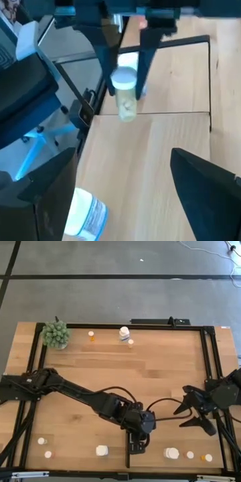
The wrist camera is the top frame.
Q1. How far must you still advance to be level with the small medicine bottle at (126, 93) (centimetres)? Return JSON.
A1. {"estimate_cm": 12.2}

